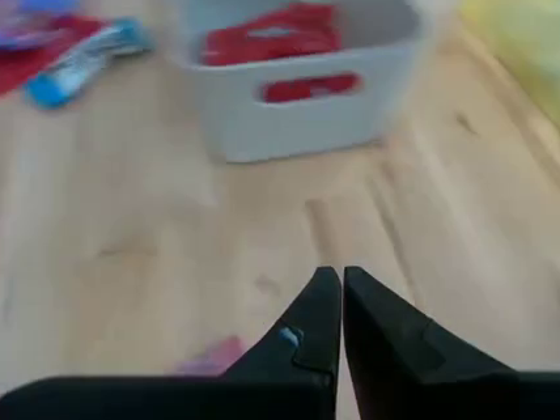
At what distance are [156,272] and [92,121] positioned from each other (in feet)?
0.430

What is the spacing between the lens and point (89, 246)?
24.8 cm

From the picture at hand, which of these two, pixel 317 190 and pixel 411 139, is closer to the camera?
pixel 317 190

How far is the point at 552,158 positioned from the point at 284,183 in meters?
0.183

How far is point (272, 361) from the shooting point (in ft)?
0.199

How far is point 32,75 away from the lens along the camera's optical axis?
0.323m

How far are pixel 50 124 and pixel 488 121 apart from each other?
308mm

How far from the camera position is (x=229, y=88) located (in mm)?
218

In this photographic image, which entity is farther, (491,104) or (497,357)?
(491,104)

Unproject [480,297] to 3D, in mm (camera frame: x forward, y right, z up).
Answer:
(225, 110, -48)

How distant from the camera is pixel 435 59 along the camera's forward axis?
1.101ft

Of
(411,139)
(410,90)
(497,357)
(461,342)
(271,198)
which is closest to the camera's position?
(461,342)

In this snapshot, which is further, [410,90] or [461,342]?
[410,90]

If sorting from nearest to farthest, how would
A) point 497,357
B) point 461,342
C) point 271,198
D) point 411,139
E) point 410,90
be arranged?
point 461,342 → point 497,357 → point 271,198 → point 411,139 → point 410,90

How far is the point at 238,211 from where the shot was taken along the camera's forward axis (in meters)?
0.259

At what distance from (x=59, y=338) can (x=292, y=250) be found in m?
0.128

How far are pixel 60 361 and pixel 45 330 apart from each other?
20 millimetres

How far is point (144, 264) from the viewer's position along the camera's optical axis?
0.241 metres

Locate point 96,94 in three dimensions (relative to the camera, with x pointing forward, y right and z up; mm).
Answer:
(318, -133, 84)

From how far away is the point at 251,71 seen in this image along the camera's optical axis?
20.9cm

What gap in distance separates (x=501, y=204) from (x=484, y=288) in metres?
0.061

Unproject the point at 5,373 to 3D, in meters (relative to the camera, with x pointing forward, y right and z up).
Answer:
(0.210, -0.131, -0.079)

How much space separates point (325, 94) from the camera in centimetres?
24.2
